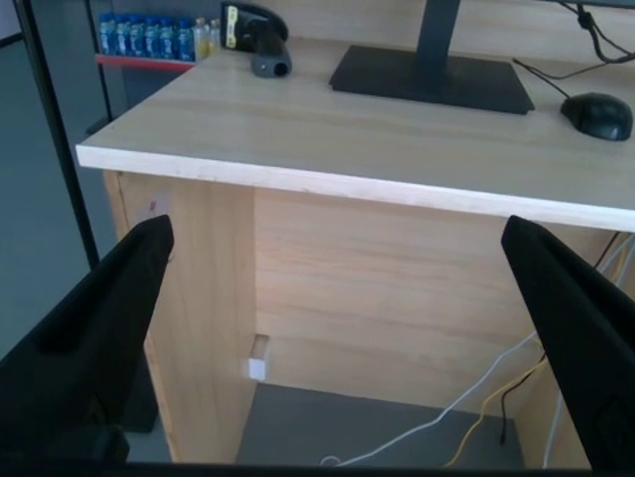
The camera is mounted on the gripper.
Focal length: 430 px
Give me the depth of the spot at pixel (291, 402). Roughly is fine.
The distance between the lens and the spot at pixel (291, 402) is 1205 mm.
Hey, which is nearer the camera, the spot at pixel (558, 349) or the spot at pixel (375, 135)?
Between the spot at pixel (558, 349) and the spot at pixel (375, 135), the one that comes first in depth is the spot at pixel (558, 349).
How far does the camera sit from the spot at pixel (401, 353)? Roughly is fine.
From the lens, the spot at pixel (401, 353) is about 1121 mm away.
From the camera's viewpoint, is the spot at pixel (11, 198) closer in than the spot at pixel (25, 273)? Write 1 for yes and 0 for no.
0
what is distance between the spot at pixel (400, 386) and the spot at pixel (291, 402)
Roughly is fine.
The segment joining the spot at pixel (400, 386) and the spot at pixel (291, 402) has a length of 308 mm.
